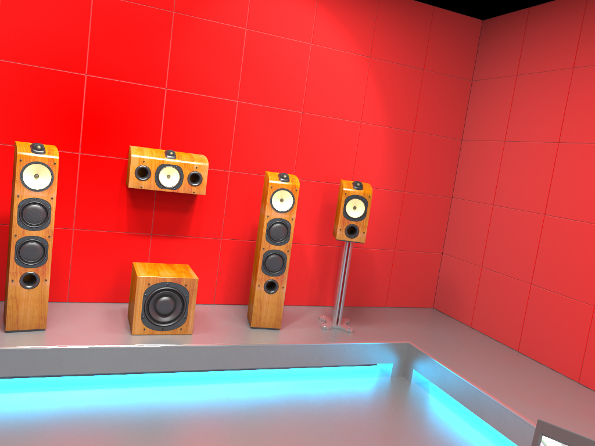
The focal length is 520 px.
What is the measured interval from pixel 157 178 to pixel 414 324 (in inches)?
87.7

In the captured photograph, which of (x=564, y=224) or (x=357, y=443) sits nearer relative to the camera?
(x=357, y=443)

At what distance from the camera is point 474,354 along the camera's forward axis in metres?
3.52

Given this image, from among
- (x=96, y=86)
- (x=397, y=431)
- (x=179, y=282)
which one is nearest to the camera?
(x=397, y=431)

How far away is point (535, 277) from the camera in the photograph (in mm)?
3611

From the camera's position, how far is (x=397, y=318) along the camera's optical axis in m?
4.13

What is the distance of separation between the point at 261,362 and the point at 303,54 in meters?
2.19

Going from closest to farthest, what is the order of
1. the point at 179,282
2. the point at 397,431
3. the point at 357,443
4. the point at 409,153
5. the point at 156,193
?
the point at 357,443, the point at 397,431, the point at 179,282, the point at 156,193, the point at 409,153

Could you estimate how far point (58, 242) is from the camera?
338 cm

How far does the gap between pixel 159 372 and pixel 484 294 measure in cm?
251

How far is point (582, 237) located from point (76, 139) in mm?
3307

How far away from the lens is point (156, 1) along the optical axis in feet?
11.0

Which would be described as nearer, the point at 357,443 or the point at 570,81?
the point at 357,443

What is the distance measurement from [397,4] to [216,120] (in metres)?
1.70

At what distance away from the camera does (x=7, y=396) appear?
2653 millimetres

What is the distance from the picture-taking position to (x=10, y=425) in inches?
94.7

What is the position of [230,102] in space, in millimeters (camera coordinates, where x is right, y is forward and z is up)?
(-470, 3642, 852)

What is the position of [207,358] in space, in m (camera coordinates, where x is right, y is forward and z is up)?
(-0.53, 3.05, -0.80)

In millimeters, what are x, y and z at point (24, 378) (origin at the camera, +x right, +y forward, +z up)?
(-1519, 2868, -865)

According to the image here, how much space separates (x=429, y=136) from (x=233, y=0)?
1892 millimetres

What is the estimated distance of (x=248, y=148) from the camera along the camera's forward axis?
3.74m

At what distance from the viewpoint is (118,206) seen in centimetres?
348

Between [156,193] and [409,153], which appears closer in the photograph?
[156,193]
